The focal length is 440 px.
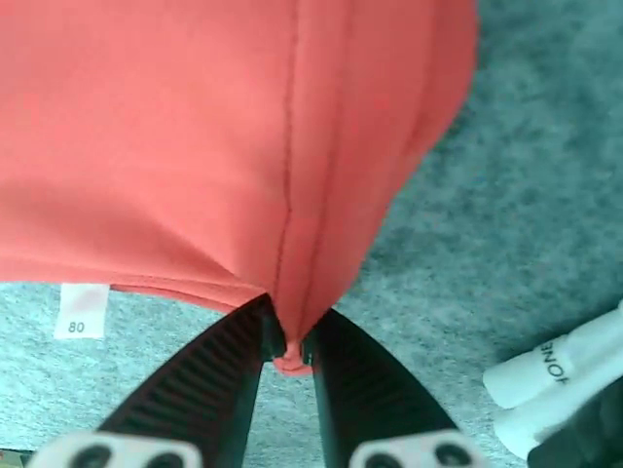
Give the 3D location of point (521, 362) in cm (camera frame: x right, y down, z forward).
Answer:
(6.0, 3.8, 13.1)

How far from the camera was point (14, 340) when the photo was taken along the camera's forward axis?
7.21 inches

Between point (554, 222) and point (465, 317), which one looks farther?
point (465, 317)

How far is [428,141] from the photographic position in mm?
87

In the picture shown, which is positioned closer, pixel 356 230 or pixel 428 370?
pixel 356 230

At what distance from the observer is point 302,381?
0.172m

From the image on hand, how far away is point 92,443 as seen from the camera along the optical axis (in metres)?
0.071

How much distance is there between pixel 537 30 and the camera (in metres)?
0.074

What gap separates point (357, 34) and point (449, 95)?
0.020m

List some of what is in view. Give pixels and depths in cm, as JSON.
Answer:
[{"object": "red shirt", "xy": [196, 128], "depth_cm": 8.8}, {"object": "white size label", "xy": [81, 310], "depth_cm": 15.6}]

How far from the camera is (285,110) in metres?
0.081

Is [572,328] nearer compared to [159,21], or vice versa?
[159,21]

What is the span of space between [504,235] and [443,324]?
4.0 centimetres

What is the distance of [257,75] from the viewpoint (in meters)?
0.077

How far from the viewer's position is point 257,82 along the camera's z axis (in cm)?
7.8

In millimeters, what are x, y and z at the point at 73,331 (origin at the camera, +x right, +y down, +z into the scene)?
(-93, 37, 166)

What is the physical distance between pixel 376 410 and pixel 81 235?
0.085 metres

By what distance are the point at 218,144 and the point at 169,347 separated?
0.350 feet
